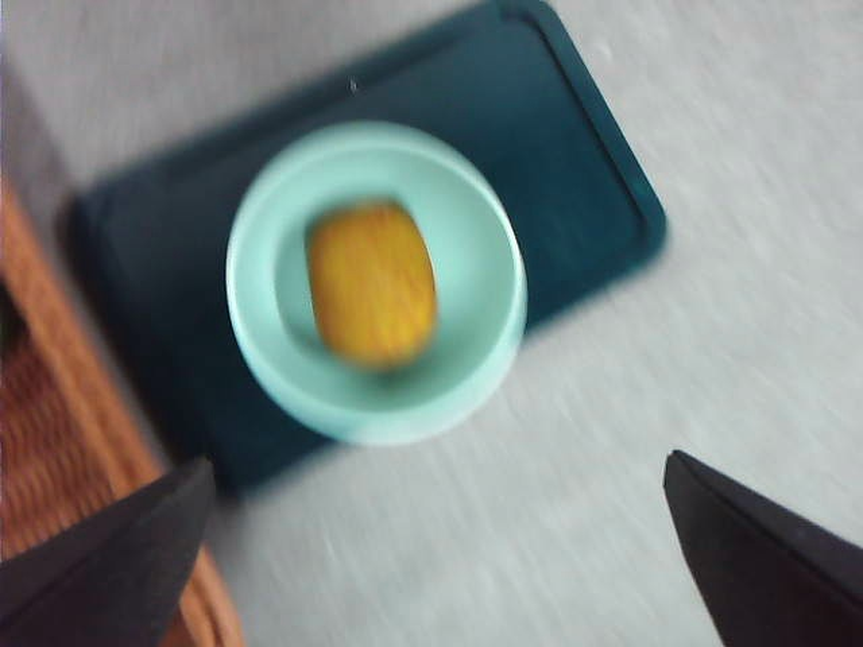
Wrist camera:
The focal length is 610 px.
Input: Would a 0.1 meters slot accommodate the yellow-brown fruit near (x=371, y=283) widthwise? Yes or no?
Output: yes
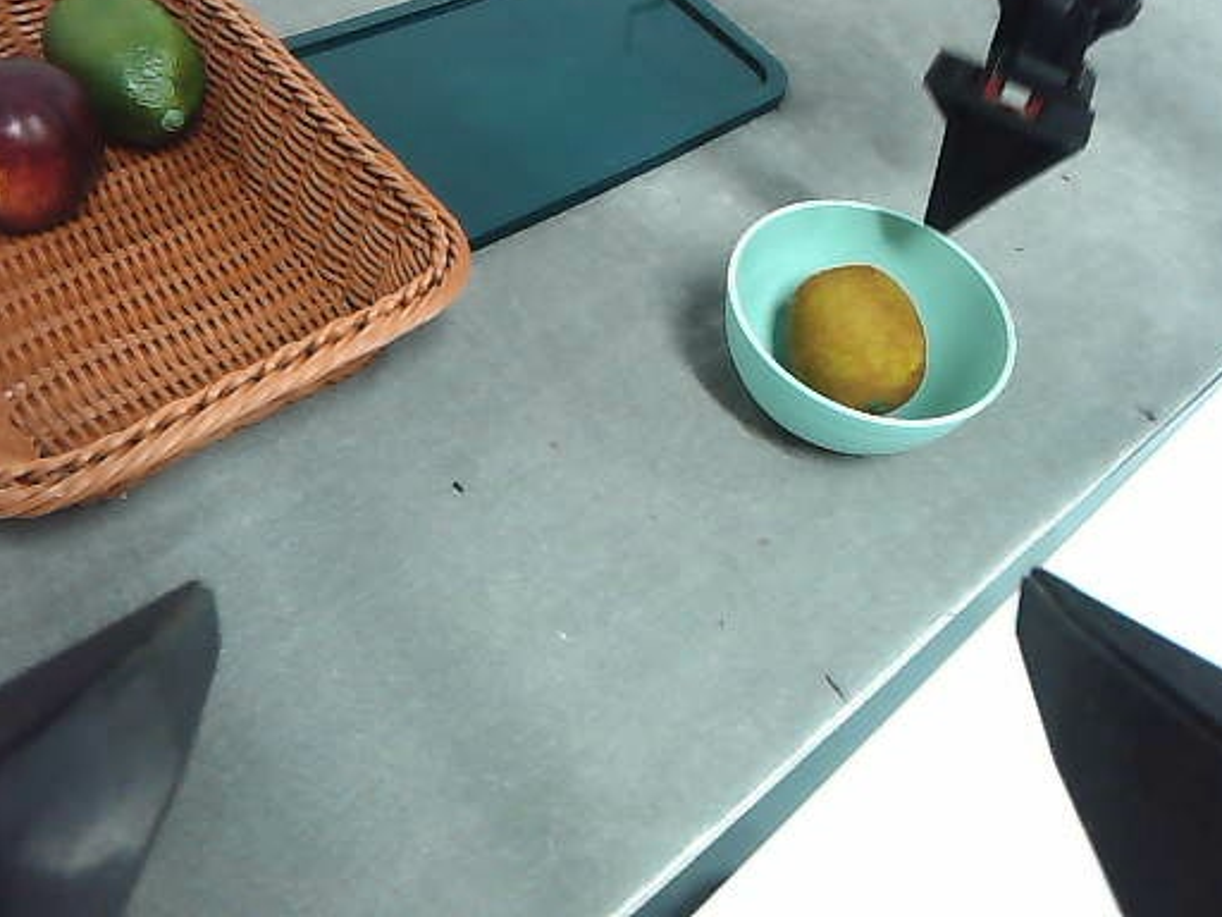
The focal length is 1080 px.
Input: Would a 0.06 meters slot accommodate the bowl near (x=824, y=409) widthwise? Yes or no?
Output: no
